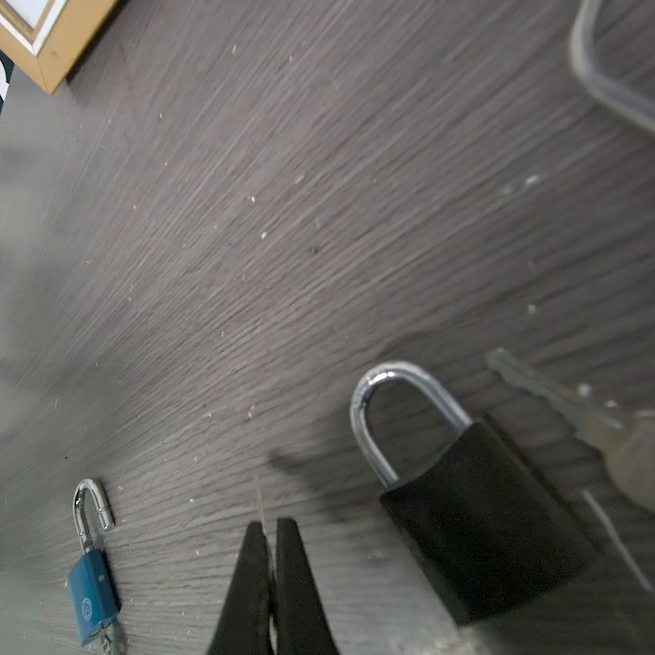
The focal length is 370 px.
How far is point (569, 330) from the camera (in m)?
0.073
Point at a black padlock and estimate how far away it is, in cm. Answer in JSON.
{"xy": [477, 520], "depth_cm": 7.3}
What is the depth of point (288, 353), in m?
0.123
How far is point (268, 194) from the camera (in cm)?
13.0
